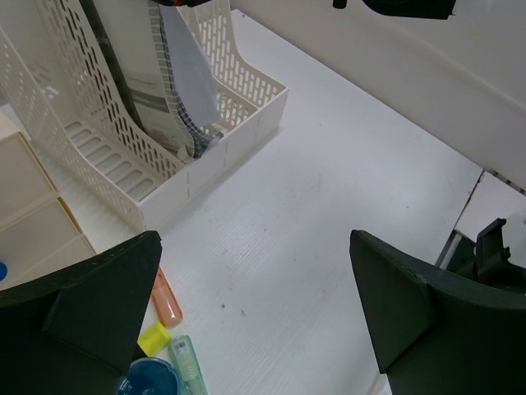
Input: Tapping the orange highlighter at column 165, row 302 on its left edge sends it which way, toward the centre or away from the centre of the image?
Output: Toward the centre
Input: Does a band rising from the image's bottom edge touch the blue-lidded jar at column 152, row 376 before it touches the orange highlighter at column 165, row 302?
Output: Yes
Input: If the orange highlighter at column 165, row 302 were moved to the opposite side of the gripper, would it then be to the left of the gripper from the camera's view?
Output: No
